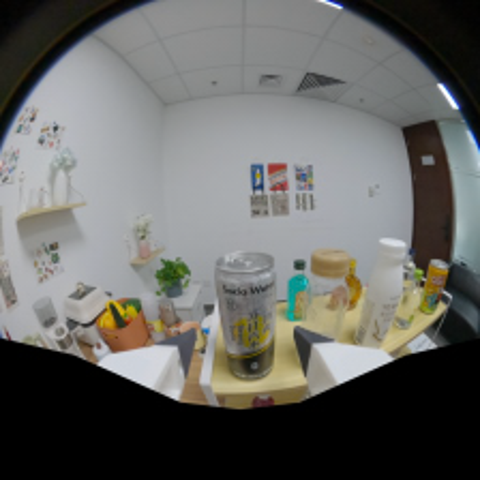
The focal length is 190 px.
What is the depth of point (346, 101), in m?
1.53
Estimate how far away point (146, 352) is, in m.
0.08
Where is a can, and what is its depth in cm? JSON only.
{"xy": [245, 313], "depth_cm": 14.6}
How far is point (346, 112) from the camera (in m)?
1.66
